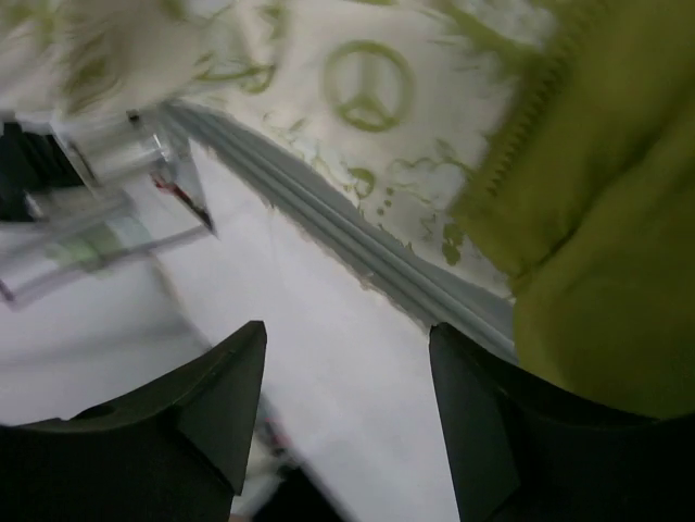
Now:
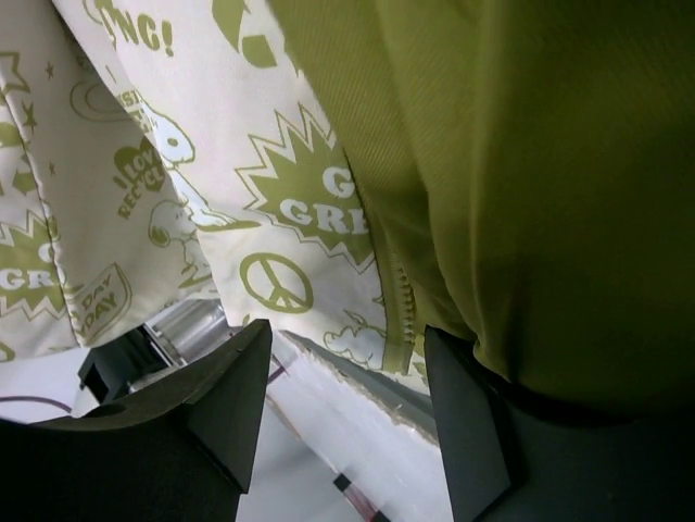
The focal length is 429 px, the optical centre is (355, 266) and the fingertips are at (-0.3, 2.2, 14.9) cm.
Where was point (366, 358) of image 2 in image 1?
[431, 197]
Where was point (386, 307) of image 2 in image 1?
[489, 143]
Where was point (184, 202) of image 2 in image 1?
out of view
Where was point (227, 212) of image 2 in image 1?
out of view
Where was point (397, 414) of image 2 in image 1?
[368, 281]
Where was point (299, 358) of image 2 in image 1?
[253, 211]
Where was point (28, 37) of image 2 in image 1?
out of view
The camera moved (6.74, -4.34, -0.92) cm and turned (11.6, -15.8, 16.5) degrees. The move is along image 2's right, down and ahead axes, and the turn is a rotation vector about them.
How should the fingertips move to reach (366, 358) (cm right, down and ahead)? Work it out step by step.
Match in image 1: (431, 197)
Lens distortion: small
Corrected for the turn = (431, 197) rotated by (-11.6, 15.8, -16.5) degrees = (546, 244)
Disparity in x = 546 - 366 = 180 px
Pixels from centre = 546 - 355 = 191 px
Depth = (focal length * move right - pixels from centre * move ahead) / disparity = (429 * 6.74 - 191 * (-0.92)) / 180 = (2891.46 - (-175.72)) / 180 = 3067.18 / 180 = 17.0 cm
Right of the camera = (x - centre x) * depth / focal length = (366 - 355) * 17.0 / 429 = 0.4 cm
Down from the camera = (y - centre y) * depth / focal length = (358 - 266) * 17.0 / 429 = 3.6 cm
Offset = (right, down, depth) - fingertips = (0.4, 3.6, 17.0) - (-0.3, 2.2, 14.9) = (0.7, 1.4, 2.1) cm
Would closing now pinch that exact spot? no
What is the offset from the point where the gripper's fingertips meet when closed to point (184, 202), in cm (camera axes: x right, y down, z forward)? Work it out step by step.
Match in image 1: out of view, so can't triangulate
Depth ≈ 15.2 cm
Right of the camera = (x - centre x) * depth / focal length = (184 - 355) * 15.2 / 429 = -6.1 cm
Down from the camera = (y - centre y) * depth / focal length = (202 - 266) * 15.2 / 429 = -2.3 cm
Offset = (right, down, depth) - fingertips = (-6.1, -2.3, 15.2) - (-0.3, 2.2, 14.9) = (-5.8, -4.5, 0.3) cm
Would closing now pinch that exact spot? no
